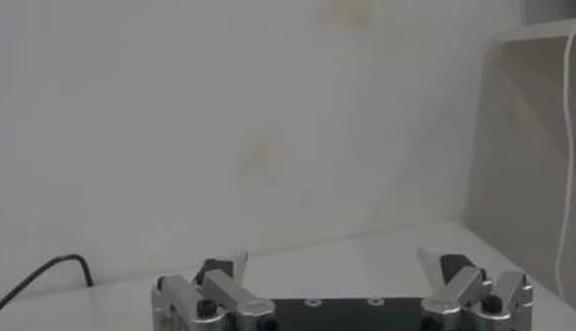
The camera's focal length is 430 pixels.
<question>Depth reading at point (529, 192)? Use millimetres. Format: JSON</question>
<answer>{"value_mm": 647}</answer>
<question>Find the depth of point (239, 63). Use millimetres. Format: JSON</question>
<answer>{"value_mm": 580}</answer>
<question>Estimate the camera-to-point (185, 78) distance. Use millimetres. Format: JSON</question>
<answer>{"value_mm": 579}</answer>
